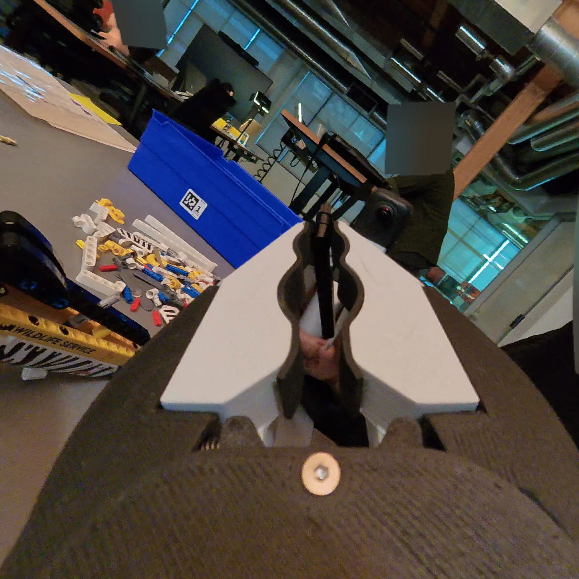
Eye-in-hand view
**Question:** Can you measure the grey table located at column 37, row 161 to the thin black holed beam located at column 324, row 286?
1. 384 mm
2. 175 mm
3. 80 mm
**Answer:** 1

**Question:** Give me the depth of the grey table located at column 37, row 161.
1. 368 mm
2. 1147 mm
3. 650 mm
**Answer:** 1

**Question:** How far into the scene is pixel column 285, row 374, counting from the camera?
1. 247 mm
2. 134 mm
3. 456 mm
4. 73 mm
**Answer:** 4

